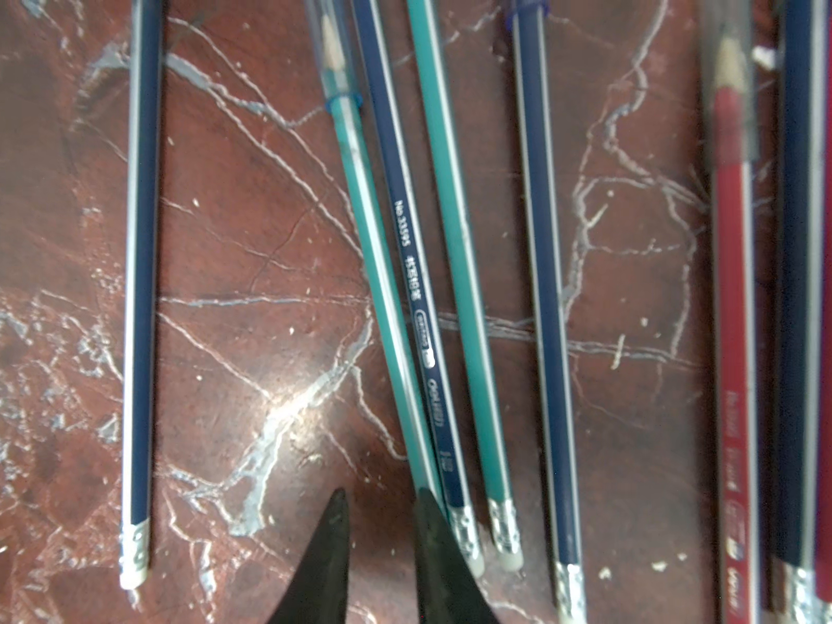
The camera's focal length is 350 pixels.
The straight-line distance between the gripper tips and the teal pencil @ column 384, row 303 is 2.0 inches.
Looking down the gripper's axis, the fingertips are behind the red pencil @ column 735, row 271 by 0.8 inches.
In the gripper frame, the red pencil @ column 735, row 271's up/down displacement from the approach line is 2.2 inches up.
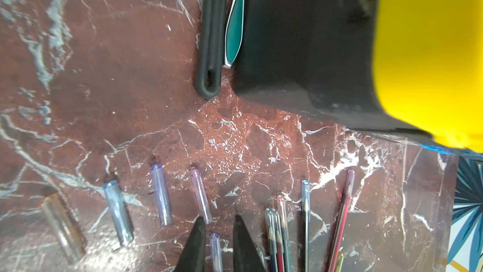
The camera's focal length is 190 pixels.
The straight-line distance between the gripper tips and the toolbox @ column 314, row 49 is 3.6 inches.
